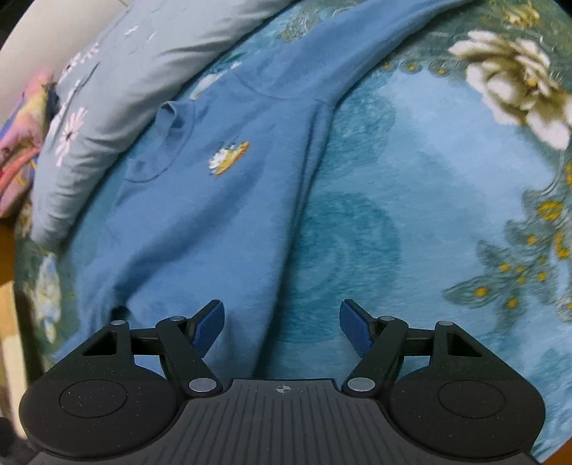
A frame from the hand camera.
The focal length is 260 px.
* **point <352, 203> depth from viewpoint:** 196 mm.
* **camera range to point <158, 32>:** 352 mm.
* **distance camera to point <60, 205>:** 333 mm.
